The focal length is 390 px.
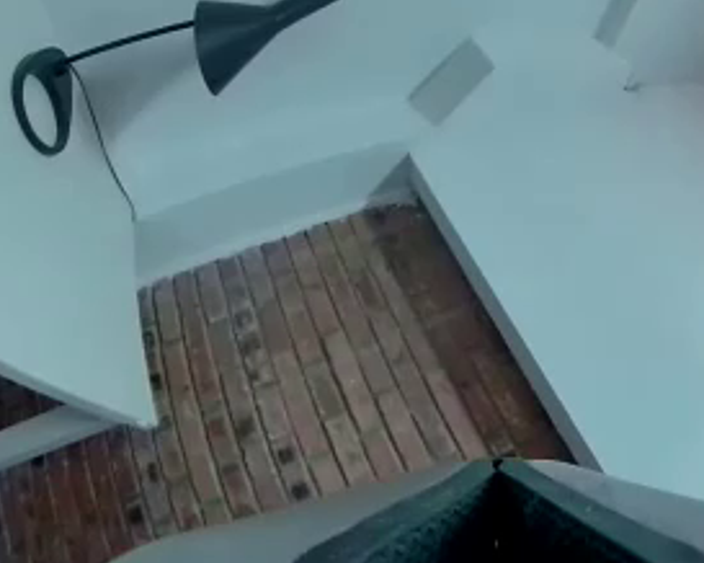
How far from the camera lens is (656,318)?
2.120 ft

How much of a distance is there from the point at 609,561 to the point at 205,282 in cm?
96.6

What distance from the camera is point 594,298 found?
0.688m

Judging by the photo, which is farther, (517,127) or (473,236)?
(517,127)

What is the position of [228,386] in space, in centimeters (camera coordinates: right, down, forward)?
(-25.8, 21.0, 81.8)

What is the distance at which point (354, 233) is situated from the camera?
3.219 feet

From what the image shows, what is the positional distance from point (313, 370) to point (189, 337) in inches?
11.26

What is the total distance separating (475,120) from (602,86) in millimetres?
431

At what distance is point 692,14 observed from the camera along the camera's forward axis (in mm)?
757

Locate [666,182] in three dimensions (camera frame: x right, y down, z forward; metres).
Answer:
(0.857, -0.289, 0.823)

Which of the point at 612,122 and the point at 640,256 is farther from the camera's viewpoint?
the point at 612,122

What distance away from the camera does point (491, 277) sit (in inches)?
28.94

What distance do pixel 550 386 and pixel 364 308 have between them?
1.415 ft

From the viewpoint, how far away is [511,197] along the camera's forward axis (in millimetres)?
826

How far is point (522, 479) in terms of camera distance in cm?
8.5

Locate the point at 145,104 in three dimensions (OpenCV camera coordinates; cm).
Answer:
(-43.1, -34.0, 75.8)

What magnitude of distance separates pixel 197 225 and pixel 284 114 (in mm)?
314

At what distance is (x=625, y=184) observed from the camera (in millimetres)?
824

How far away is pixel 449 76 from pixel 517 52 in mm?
175

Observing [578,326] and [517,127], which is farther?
[517,127]

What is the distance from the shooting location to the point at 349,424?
0.760 meters
